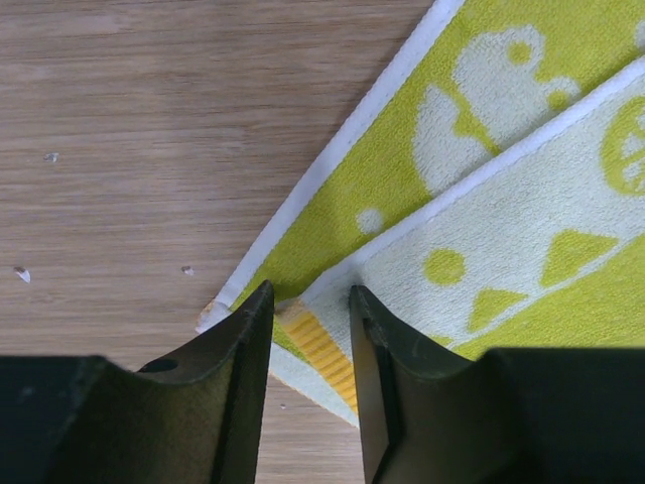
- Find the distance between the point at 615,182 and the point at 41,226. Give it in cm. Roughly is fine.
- Around 20 cm
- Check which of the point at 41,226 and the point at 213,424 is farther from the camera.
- The point at 41,226
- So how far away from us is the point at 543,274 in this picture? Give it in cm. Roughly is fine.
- Around 14 cm
